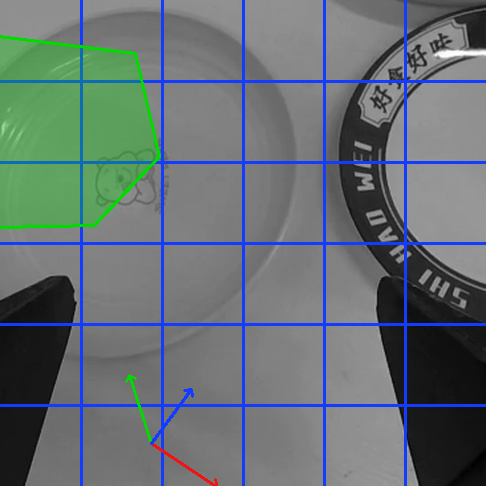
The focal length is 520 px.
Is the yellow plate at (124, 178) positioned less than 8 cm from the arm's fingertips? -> No
